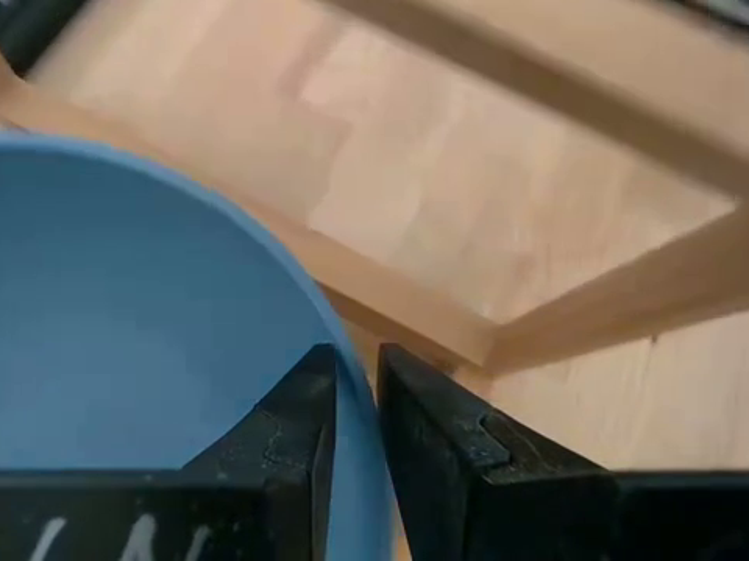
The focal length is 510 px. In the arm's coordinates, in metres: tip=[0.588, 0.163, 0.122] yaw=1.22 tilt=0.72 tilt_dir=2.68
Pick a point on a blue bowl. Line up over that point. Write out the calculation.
Blue bowl: at (30, 326)
Spot straight below the gripper: (361, 373)
Error right in the image ≈ -0.079 m
Error up in the image ≈ 0.014 m
Image right, in the arm's axes = (cos(yaw), sin(yaw)) = (cos(1.22), sin(1.22)) = (0.344, 0.939)
Image up, in the arm's axes = (-sin(yaw), cos(yaw)) = (-0.939, 0.344)
Move = error right · image right + error up · image up = -0.079 · (0.344, 0.939) + 0.014 · (-0.939, 0.344) = (-0.040, -0.069) m
Goal = tip + move = (0.588, 0.163) + (-0.040, -0.069) = (0.548, 0.094) m
Distance to move = √((-0.040)² + (-0.069)²) = 0.080 m
Lined up before moving (within 0.02 m)? 0.080 ≥ 0.02, so no
